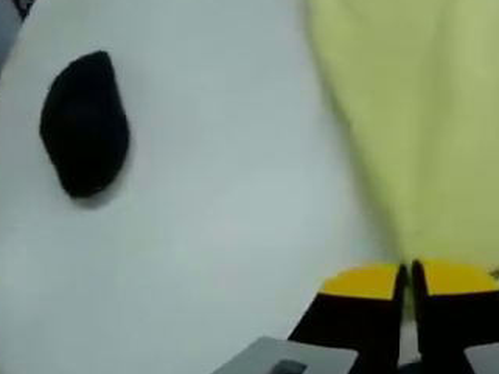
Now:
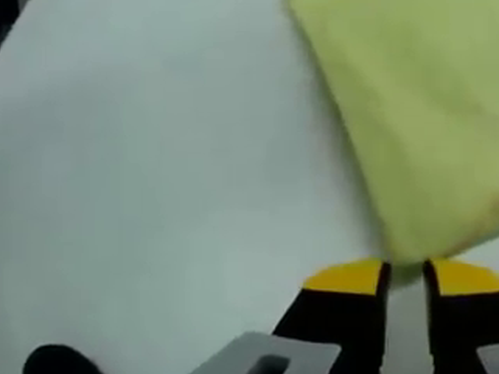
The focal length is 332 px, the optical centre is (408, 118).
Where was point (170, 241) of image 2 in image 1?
[191, 60]
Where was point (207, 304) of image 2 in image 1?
[200, 87]
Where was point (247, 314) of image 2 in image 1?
[221, 91]
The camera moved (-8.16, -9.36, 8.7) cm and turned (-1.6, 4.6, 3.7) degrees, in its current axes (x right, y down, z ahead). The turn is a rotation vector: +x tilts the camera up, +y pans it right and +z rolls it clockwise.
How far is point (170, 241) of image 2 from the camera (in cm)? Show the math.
Match in image 1: (191, 60)
Lens distortion: too large to triangulate
Depth by eye ≈ 11.2 cm
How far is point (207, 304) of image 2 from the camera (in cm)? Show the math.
Match in image 1: (200, 87)
Lens distortion: too large to triangulate
Depth by eye ≈ 10.1 cm
